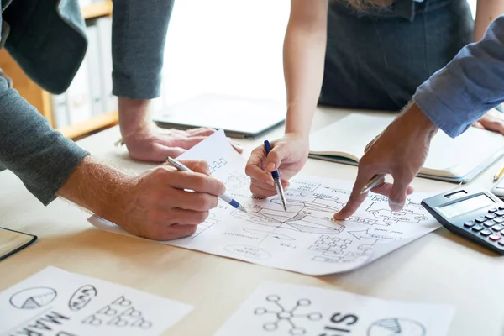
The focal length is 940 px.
Estimate the actual length of the flowchart sketch located at (296, 224).
[1] 0.26 m
[2] 0.13 m
[3] 0.94 m
[4] 0.49 m
[4] 0.49 m

The shirt cuff is how far from the camera?
[1] 1.27 m
[2] 2.06 m
[1] 1.27 m

Depth-wise, the laptop or the ballpoint pen located at (221, 196): which comes first?
[1] the ballpoint pen
[2] the laptop
[1] the ballpoint pen

Range to the flowchart sketch located at (296, 224)?
[1] 1.35 m
[2] 1.90 m
[1] 1.35 m

How much does the ballpoint pen located at (221, 196) measure along its longest side?
[1] 0.07 m
[2] 0.14 m
[2] 0.14 m

